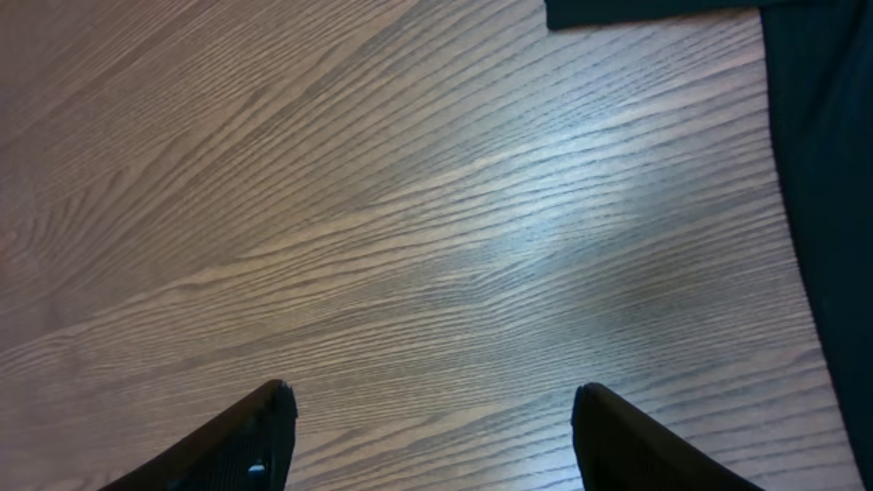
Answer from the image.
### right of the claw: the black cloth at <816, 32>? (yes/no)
Yes

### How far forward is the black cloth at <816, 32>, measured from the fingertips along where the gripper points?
That'd be 18 centimeters.

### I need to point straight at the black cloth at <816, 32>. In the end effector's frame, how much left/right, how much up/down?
It's 19 centimeters right and 8 centimeters up in the gripper's frame.

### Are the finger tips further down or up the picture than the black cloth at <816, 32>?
In the picture, the finger tips appear further down.

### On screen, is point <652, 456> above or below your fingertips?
Point <652, 456> appears below the fingertips in the frame.

